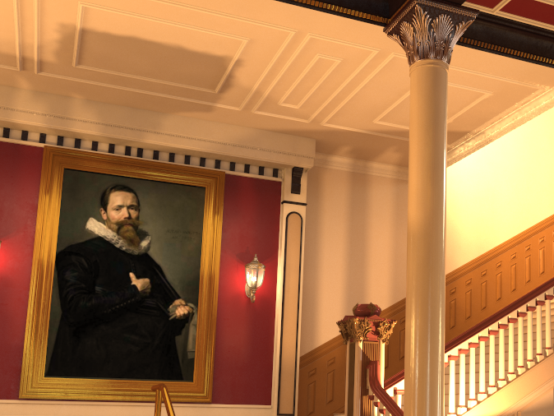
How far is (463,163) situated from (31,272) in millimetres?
7399

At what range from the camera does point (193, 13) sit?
800cm

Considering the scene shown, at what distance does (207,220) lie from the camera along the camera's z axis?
10.8 m

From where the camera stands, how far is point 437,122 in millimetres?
6531

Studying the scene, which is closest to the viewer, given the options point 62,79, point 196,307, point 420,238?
point 420,238

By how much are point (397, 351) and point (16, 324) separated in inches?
227

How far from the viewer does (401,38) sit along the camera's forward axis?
6959 mm

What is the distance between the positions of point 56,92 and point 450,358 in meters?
6.35

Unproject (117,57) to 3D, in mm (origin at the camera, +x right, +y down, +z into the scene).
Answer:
(-1912, -1767, 9072)

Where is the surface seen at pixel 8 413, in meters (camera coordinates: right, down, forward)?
(-3.45, 2.67, 9.35)

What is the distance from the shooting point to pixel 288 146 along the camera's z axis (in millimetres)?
11078

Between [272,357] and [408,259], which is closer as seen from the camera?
[408,259]

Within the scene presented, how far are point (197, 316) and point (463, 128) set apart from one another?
473 cm

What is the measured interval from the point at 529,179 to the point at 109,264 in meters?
7.73

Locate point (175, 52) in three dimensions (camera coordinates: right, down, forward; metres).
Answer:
(-1.20, -1.80, 8.85)

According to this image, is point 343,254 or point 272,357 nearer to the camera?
point 272,357

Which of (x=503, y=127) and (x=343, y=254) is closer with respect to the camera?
(x=503, y=127)

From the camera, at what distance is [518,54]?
7.60 meters

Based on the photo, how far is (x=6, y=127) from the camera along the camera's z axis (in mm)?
10287

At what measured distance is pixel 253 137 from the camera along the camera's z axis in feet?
35.9

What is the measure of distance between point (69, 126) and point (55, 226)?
1366mm

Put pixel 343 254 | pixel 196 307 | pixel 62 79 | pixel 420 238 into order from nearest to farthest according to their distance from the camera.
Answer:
pixel 420 238, pixel 62 79, pixel 196 307, pixel 343 254

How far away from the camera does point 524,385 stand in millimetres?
7677
